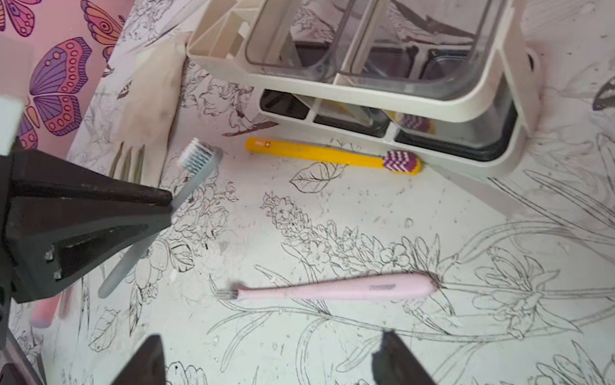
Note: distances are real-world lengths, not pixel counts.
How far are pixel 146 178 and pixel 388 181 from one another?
306 mm

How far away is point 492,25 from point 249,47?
150 millimetres

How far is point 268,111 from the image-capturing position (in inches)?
14.47

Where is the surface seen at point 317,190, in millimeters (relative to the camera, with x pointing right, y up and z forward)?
(7, 4, 331)

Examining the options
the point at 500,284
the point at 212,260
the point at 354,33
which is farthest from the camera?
the point at 212,260

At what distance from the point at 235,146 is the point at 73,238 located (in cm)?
22.1

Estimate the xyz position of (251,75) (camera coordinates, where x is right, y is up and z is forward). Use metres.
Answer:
(-0.041, 0.079, 0.264)

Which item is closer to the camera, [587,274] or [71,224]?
[71,224]

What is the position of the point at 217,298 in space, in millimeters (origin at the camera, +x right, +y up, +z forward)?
(-84, -88, 358)

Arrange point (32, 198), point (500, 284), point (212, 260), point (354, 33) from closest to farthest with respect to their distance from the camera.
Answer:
1. point (32, 198)
2. point (354, 33)
3. point (500, 284)
4. point (212, 260)

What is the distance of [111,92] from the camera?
24.02 inches

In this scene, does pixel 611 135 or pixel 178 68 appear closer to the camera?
pixel 611 135

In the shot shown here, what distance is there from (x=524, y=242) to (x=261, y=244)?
199mm

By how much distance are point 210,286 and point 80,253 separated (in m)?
0.173

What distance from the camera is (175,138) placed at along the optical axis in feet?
1.535

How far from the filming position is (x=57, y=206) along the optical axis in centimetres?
17.3

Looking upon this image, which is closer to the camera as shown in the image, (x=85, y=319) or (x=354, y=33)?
(x=354, y=33)

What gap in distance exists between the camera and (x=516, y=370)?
23.2 centimetres

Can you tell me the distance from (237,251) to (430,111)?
227 millimetres

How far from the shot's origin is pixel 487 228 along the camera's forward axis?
0.257 metres

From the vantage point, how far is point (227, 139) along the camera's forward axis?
0.413 metres

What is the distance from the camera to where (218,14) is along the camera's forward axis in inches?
11.83

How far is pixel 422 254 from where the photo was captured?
27.3 cm
